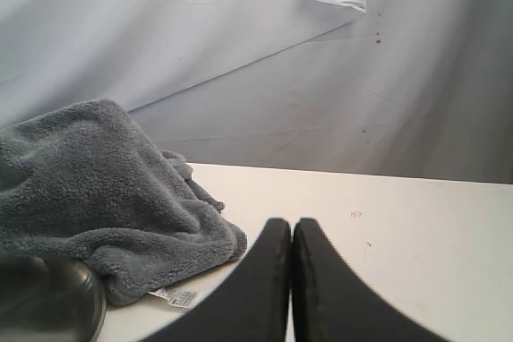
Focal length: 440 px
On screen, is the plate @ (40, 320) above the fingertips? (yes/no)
No
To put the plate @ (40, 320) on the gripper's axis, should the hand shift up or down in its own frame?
Down
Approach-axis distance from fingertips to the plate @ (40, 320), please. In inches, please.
8.4 inches
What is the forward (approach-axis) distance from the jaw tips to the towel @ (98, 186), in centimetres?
32.2 centimetres
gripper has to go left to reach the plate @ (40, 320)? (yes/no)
Yes
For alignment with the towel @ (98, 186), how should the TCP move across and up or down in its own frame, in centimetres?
Left: 19.3 centimetres, then down: 12.4 centimetres
